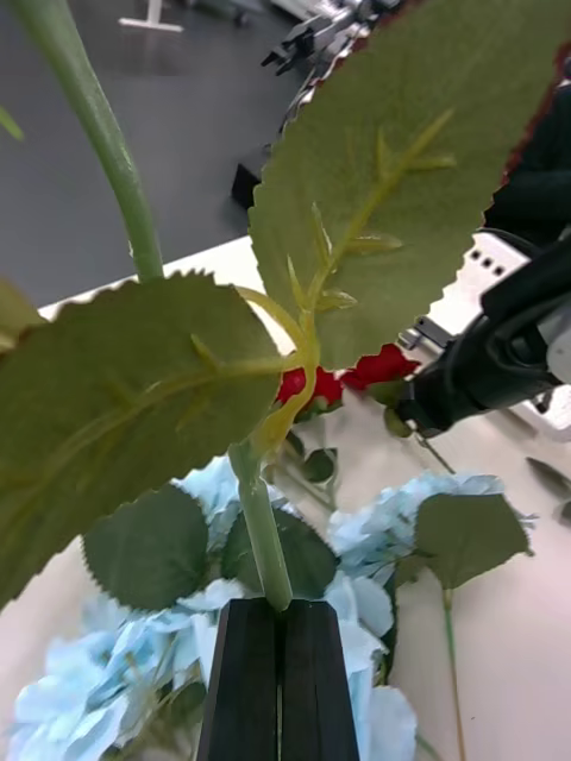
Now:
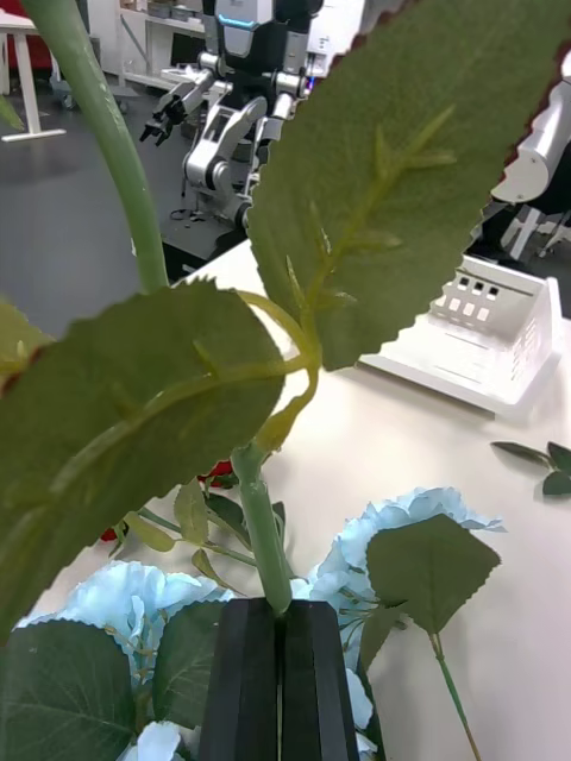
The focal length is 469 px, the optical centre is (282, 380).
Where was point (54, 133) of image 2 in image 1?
[170, 29]
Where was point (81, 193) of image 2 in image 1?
[183, 100]
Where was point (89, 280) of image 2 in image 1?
[172, 190]
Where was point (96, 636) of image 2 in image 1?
[189, 504]
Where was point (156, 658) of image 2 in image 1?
[228, 535]
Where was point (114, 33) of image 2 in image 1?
out of view
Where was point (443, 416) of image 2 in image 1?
[491, 420]
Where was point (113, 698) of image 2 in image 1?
[193, 553]
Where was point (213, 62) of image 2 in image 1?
[357, 2]
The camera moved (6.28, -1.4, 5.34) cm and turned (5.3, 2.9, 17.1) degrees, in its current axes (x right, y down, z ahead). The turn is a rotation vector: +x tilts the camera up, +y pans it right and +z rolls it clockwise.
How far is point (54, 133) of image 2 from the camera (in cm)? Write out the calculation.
In image 1: (170, 29)
Lens distortion: too large to triangulate
Depth: about 389.1 cm
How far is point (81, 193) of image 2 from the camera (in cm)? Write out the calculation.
In image 1: (183, 100)
Lens distortion: small
Corrected for the turn = (183, 100) rotated by (-5.3, -2.9, -17.1) degrees = (94, 194)
Parallax in x = 94 - 81 = 13 px
Pixels from centre = 94 - 282 = -188 px
Depth = (focal length * move right - pixels from centre * move ahead) / parallax = (469 * 6.28 - (-188) * 5.34) / 13 = (2945.32 - (-1003.92)) / 13 = 3949.24 / 13 = 303.8 cm
